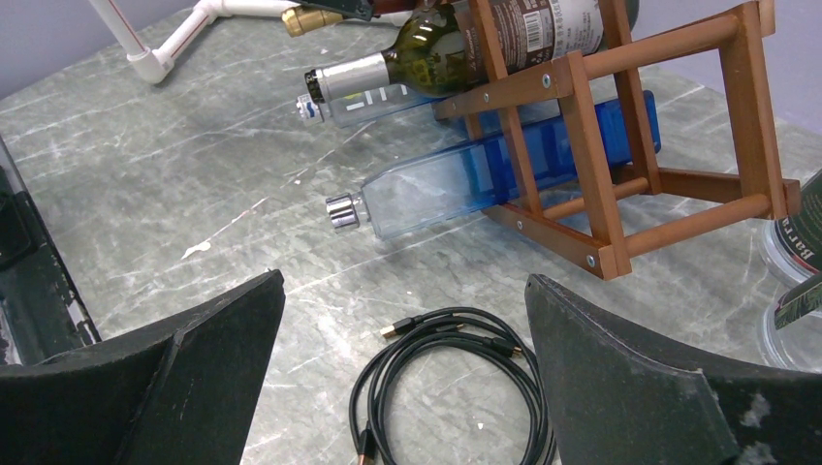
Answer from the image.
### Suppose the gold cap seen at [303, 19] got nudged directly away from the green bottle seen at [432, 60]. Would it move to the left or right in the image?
left

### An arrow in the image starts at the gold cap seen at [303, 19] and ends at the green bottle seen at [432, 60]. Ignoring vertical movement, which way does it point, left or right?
right

